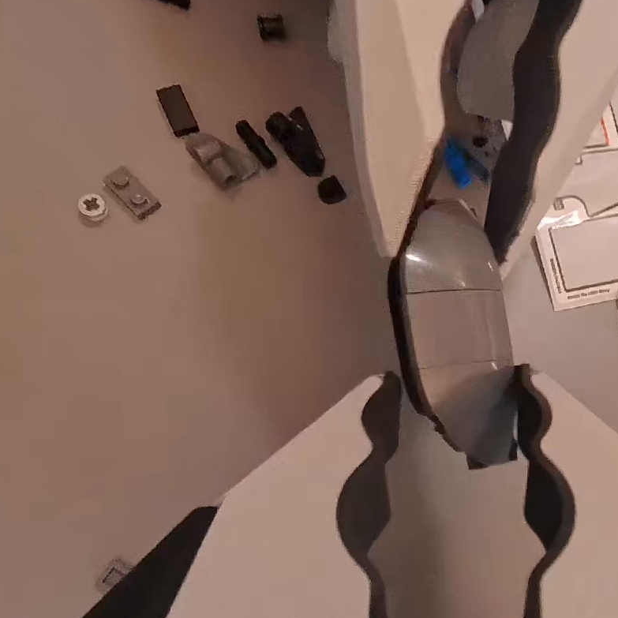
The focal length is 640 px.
(1) I want the depth gap: how far behind the surface at (413,28) is the surface at (137,196)? (in centimeters) Digits only.
Solution: 9.4
(2) Can you measure the surface at (187,479) to the surface at (461,567)? (in centimeters) Digits only.
Solution: 8.6
(3) what is the distance from camera to the surface at (496,239) minus the distance to the surface at (360,508)
(in centimeters) Digits only.
Solution: 5.3
(4) Taking depth into account, what's the distance between the surface at (360,508) and the surface at (593,286)? (in centimeters) Digits only.
Solution: 15.2
(5) Tell me which of the surface at (593,286) and the surface at (461,567) sits nearer to the lens.
Solution: surface at (461,567)
(6) Between the surface at (137,196) and the surface at (496,239), what's the distance? (in centimeters) Digits only.
Solution: 12.1
(7) How far away does the surface at (187,479) sit from the point where this was shot? (in centimeters) Digits only.
Solution: 19.4
